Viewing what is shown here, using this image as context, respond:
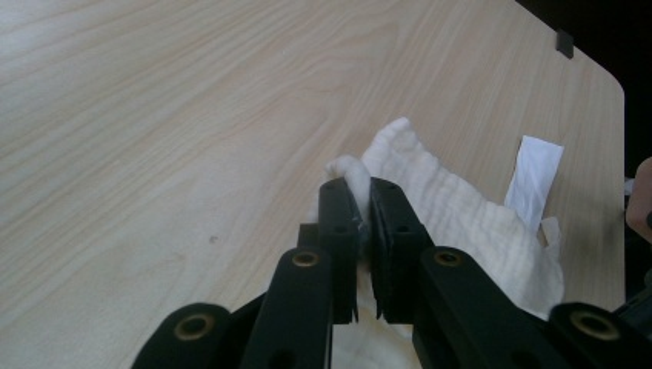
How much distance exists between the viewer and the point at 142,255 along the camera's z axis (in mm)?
137

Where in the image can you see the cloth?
(362, 174)

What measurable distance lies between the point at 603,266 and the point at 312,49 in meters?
0.25

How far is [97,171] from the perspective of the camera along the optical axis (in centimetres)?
14.5

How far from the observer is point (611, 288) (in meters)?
0.22

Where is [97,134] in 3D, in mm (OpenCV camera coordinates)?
(-105, -23, 152)

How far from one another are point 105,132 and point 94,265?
0.06 m

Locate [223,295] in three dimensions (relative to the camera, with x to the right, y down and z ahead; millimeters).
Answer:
(-43, 47, 141)

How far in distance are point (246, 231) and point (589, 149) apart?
0.31 m

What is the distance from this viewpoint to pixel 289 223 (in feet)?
0.54

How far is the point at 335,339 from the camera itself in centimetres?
14.7

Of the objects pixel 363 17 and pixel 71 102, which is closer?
pixel 71 102

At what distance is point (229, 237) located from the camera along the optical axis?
0.15 metres

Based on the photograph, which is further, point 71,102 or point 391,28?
point 391,28

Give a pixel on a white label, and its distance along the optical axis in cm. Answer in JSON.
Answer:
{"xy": [534, 180], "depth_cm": 24.0}

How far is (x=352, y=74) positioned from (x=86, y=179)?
0.542 feet

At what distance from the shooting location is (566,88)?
1.073 ft

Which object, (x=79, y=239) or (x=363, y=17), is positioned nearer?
(x=79, y=239)

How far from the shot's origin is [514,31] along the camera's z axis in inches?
13.50
